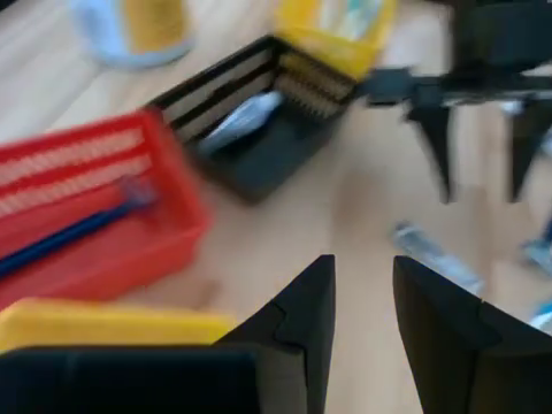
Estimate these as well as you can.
Operator: For alignment with the blue razor at [59, 236], is a left correction of the hand required? True or false?
Robot: true
Operator: How much approach distance remains between the fingertips and the blue razor at [59, 236]?
Robot: approximately 133 mm
